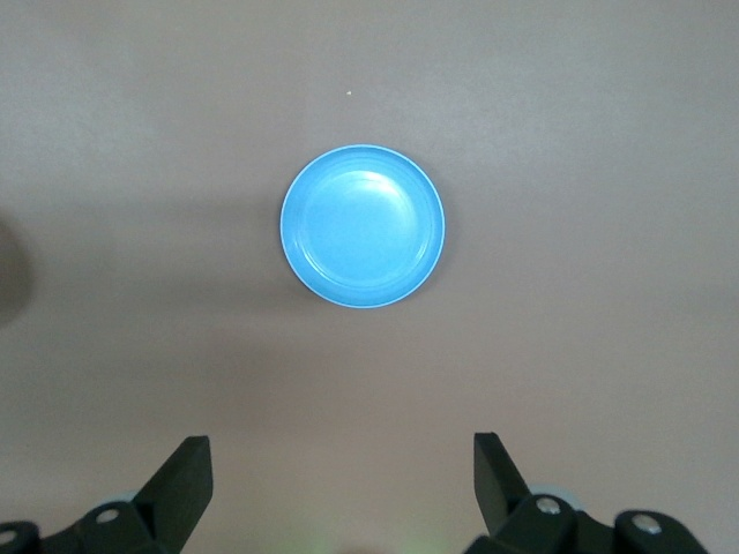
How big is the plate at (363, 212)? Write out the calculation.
Actual size ≈ 19.6 cm
Edges: (362, 144), (362, 307)
Size in pixels = 307 - 144 = 163 px
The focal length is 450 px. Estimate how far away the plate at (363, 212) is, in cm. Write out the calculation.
Distance = focal length × actual size / size in pixels = 450 × 19.6 / 163 = 54.1 cm
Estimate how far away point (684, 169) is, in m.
0.524
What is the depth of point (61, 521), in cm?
68.0
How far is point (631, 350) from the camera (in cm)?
58.3
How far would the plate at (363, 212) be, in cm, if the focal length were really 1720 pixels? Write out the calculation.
Distance = focal length × actual size / size in pixels = 1720 × 19.6 / 163 = 206.8 cm
